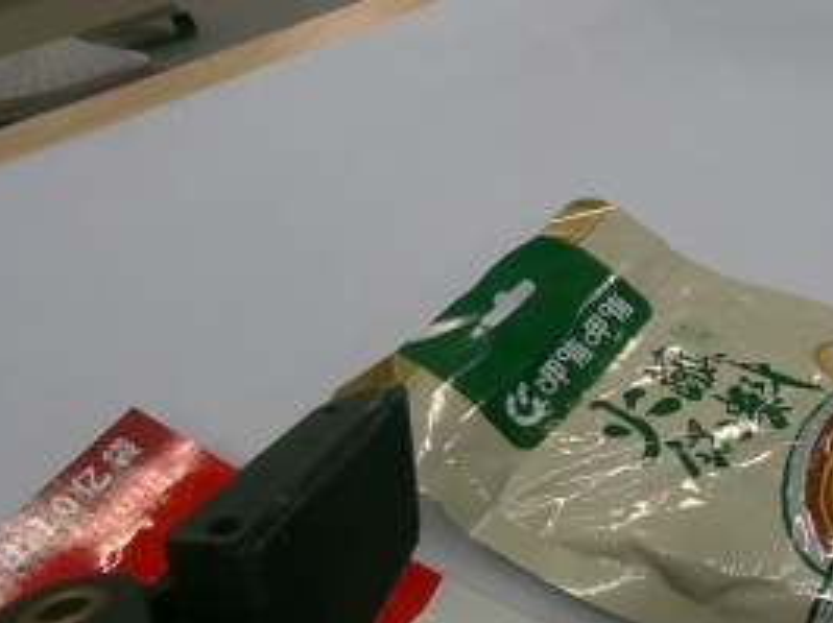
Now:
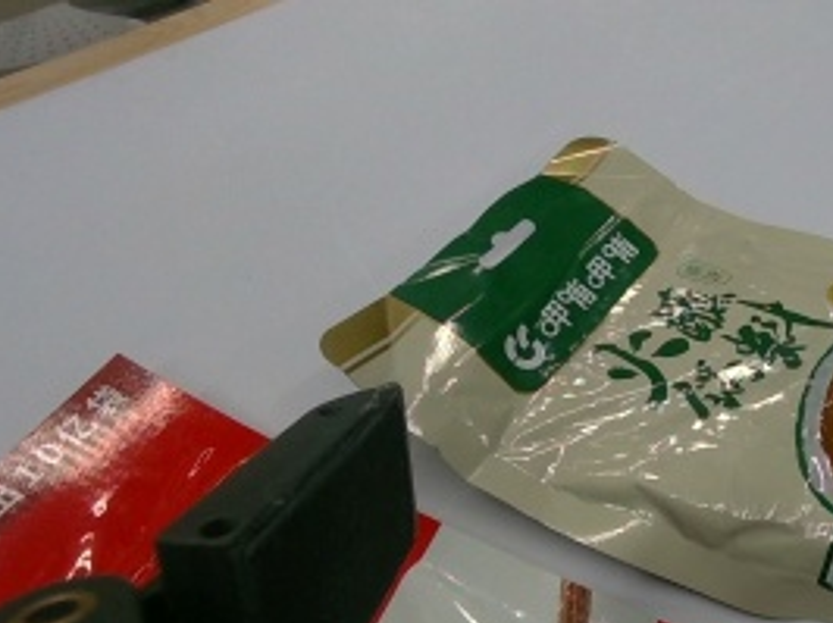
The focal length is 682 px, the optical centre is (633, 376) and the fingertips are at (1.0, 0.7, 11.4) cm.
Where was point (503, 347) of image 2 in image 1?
[504, 404]
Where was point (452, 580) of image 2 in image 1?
out of view
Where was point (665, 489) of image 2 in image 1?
[656, 546]
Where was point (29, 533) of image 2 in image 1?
[45, 581]
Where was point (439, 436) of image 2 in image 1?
[443, 492]
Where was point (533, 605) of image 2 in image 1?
out of view
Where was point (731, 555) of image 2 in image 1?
[719, 611]
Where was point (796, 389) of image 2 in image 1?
[782, 450]
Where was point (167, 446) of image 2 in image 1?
[179, 496]
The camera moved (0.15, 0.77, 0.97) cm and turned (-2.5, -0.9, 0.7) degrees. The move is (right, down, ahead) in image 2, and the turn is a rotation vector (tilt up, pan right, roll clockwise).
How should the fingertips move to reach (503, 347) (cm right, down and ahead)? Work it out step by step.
Same point in image 1: (504, 404)
Lens distortion: small
With the camera's turn undone = (504, 404) rotated by (2.5, 0.9, -0.7) degrees = (515, 376)
Parallax in y = 376 - 347 = 29 px
Pixels from centre = 376 - 376 = 0 px
Depth = (focal length · move down - pixels from centre · move ahead) / parallax = (682 · 0.77 - 0 · 0.97) / 29 = (525.14 - 0) / 29 = 525.14 / 29 = 18.1 cm
Right of the camera = (x - centre x) · depth / focal length = (503 - 633) · 18.1 / 682 = -3.5 cm
Down from the camera = (y - centre y) · depth / focal length = (347 - 376) · 18.1 / 682 = -0.8 cm
From the fingertips = (right, down, depth) - fingertips = (-3.5, -0.8, 18.1) - (1.0, 0.7, 11.4) = (-4.5, -1.5, 6.7) cm
Would closing now pinch that exact spot? no
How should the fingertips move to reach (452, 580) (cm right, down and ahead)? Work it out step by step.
Same point in image 1: out of view, so can't triangulate
Depth ≈ 15.1 cm
Right of the camera = (x - centre x) · depth / focal length = (452 - 633) · 15.1 / 682 = -4.0 cm
Down from the camera = (y - centre y) · depth / focal length = (580 - 376) · 15.1 / 682 = 4.5 cm
From the fingertips = (right, down, depth) - fingertips = (-4.0, 4.5, 15.1) - (1.0, 0.7, 11.4) = (-5.0, 3.8, 3.7) cm
Would closing now pinch that exact spot? no
